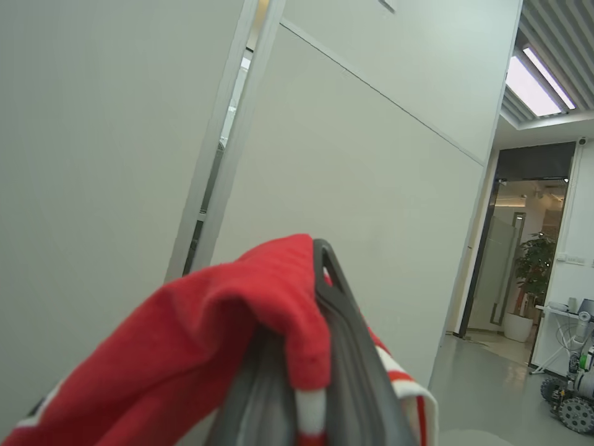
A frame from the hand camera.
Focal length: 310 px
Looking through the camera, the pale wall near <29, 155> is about 0.5 metres away.
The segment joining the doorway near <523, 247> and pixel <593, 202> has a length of 1.2 metres.
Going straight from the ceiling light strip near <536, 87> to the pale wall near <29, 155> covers 3.8 metres.
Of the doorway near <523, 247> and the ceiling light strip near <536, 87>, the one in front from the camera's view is the ceiling light strip.
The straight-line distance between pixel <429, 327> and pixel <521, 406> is 1.7 metres.
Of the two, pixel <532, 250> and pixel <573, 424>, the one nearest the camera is pixel <573, 424>.
